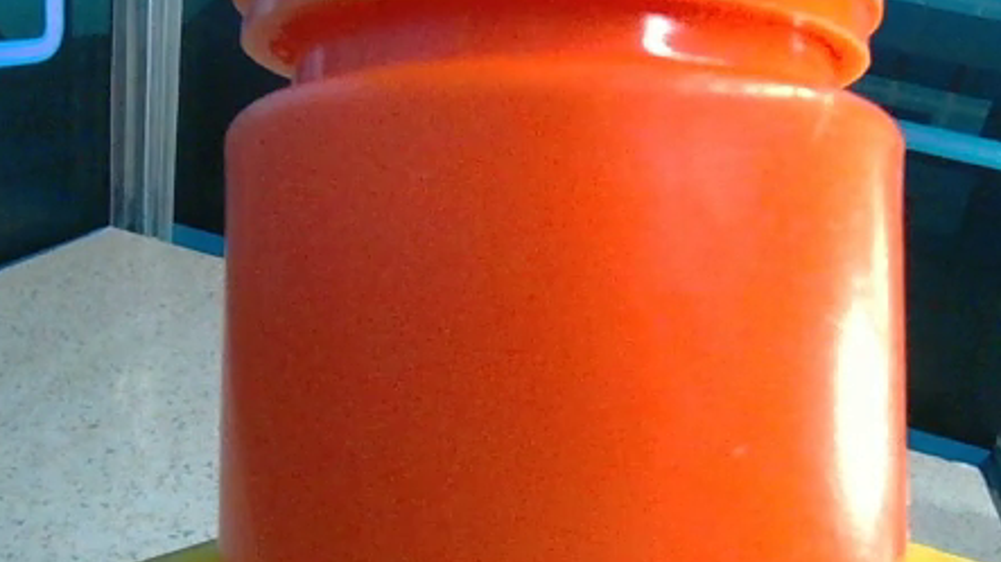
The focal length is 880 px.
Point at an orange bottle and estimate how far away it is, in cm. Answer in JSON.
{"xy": [545, 391], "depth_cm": 4.9}
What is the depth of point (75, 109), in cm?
69.5
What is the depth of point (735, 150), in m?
0.051
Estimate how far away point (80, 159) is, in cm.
71.1
